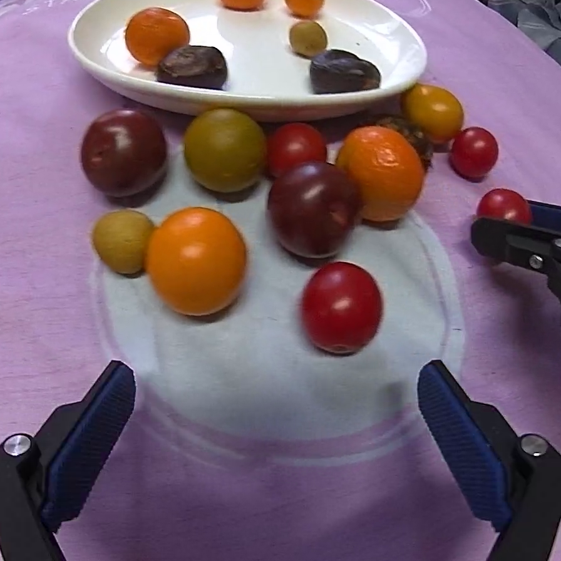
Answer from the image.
If the arm swaps the places of the orange @ 196,262 and the tomato @ 503,206, which way does the orange @ 196,262 travel in the image, right or left? Answer: Right
Scanning the picture right to left like Arabic text, which would you reach first, the tomato @ 503,206 or the orange @ 196,262? Answer: The tomato
If the white oval plate @ 380,19 slid sideways at a constant speed, which way, left or right, would get it out of the photo later? Answer: Left
